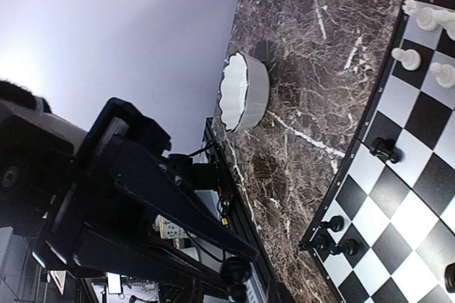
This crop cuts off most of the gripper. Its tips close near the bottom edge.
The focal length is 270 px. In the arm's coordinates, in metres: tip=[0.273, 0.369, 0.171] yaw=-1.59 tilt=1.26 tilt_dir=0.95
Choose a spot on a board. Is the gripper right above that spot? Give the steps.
Board: pixel (416, 214)
Where the gripper would land: (429, 241)
Gap right in the picture ≈ -0.012 m
Gap up in the picture ≈ 0.019 m
Picture right, in the arm's axes = (cos(yaw), sin(yaw)) = (cos(-1.59), sin(-1.59)) = (-0.019, -1.000)
Picture up, in the arm's axes = (-sin(yaw), cos(yaw)) = (1.000, -0.019)
Move = gap right × picture right + gap up × picture up = -0.012 × (-0.019, -1.000) + 0.019 × (1.000, -0.019) = (0.019, 0.012) m
Target = tip + move = (0.273, 0.369) + (0.019, 0.012) = (0.292, 0.381) m
Length of the move = √(0.019² + 0.012²) = 0.022 m
Lined up (within 0.02 m)? 0.022 ≥ 0.02, so no
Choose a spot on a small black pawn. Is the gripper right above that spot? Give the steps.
Small black pawn: pixel (383, 147)
Where the gripper would land: (429, 241)
Gap right in the picture ≈ -0.038 m
Gap up in the picture ≈ 0.070 m
Picture right, in the arm's axes = (cos(yaw), sin(yaw)) = (cos(-1.59), sin(-1.59)) = (-0.019, -1.000)
Picture up, in the arm's axes = (-sin(yaw), cos(yaw)) = (1.000, -0.019)
Move = gap right × picture right + gap up × picture up = -0.038 × (-0.019, -1.000) + 0.070 × (1.000, -0.019) = (0.071, 0.037) m
Target = tip + move = (0.273, 0.369) + (0.071, 0.037) = (0.344, 0.406) m
Length of the move = √(0.071² + 0.037²) = 0.080 m
Lined up (within 0.02 m)? 0.080 ≥ 0.02, so no
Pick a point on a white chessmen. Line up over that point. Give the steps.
White chessmen: pixel (409, 57)
Where the gripper would land: (429, 241)
Gap right in the picture ≈ 0.003 m
Gap up in the picture ≈ 0.128 m
Picture right, in the arm's axes = (cos(yaw), sin(yaw)) = (cos(-1.59), sin(-1.59)) = (-0.019, -1.000)
Picture up, in the arm's axes = (-sin(yaw), cos(yaw)) = (1.000, -0.019)
Move = gap right × picture right + gap up × picture up = 0.003 × (-0.019, -1.000) + 0.128 × (1.000, -0.019) = (0.128, -0.005) m
Target = tip + move = (0.273, 0.369) + (0.128, -0.005) = (0.401, 0.364) m
Length of the move = √(0.128² + (-0.005)²) = 0.128 m
Lined up before the move (within 0.02 m)? 0.128 ≥ 0.02, so no
